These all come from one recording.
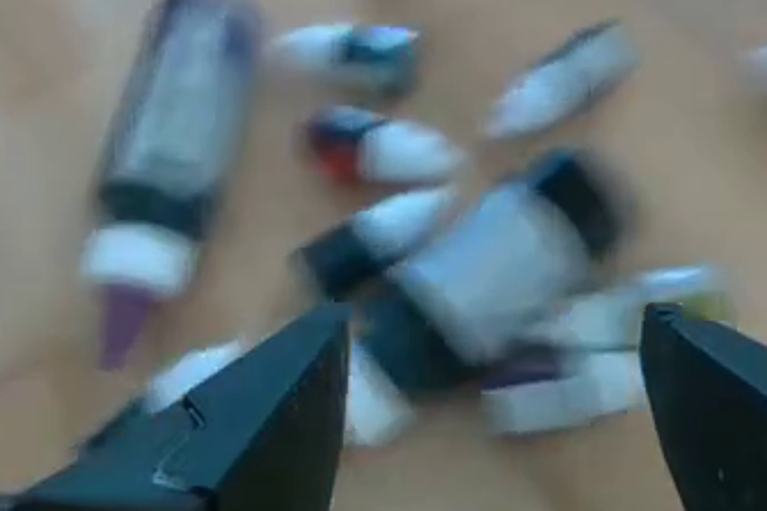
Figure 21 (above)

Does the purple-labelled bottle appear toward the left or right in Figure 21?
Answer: left
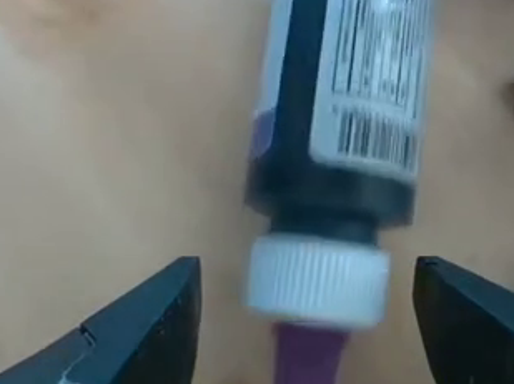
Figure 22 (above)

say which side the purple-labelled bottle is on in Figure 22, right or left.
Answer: right
